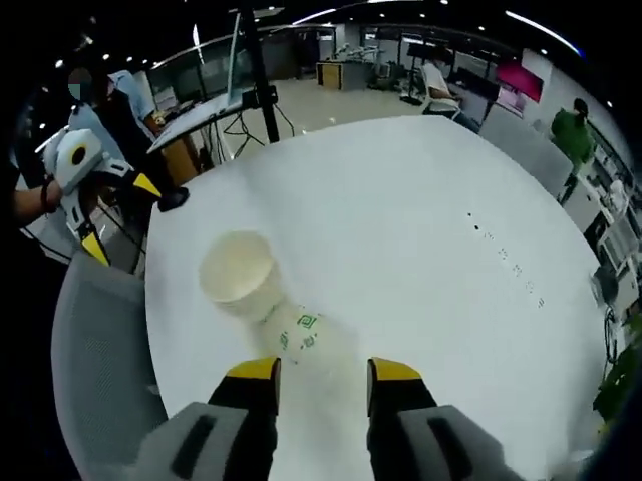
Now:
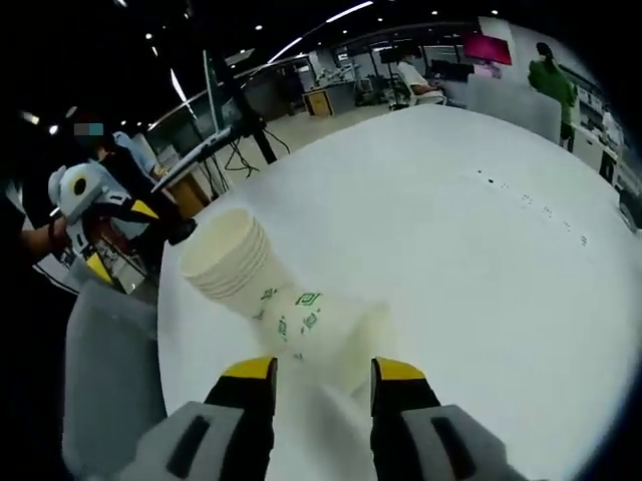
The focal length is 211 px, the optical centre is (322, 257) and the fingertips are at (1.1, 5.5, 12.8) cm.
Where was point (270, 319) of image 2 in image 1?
[272, 329]
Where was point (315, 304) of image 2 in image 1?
[313, 327]
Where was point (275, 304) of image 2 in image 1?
[277, 318]
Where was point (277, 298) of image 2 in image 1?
[279, 313]
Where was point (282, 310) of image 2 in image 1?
[284, 325]
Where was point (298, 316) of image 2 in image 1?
[299, 335]
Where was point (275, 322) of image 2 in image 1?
[277, 333]
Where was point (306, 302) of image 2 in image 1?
[305, 324]
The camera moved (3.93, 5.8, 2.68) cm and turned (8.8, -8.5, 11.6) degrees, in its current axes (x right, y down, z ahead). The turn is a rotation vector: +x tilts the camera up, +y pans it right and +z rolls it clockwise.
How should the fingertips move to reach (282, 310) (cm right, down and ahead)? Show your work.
Same point in image 1: (284, 325)
Lens distortion: too large to triangulate
Estimated depth ≈ 14.4 cm
Right of the camera ≈ -2.8 cm
Down from the camera ≈ 3.8 cm
Offset = (right, down, depth) - fingertips = (-2.8, 3.8, 14.4) - (1.1, 5.5, 12.8) = (-3.9, -1.7, 1.6) cm
Between the fingers? no
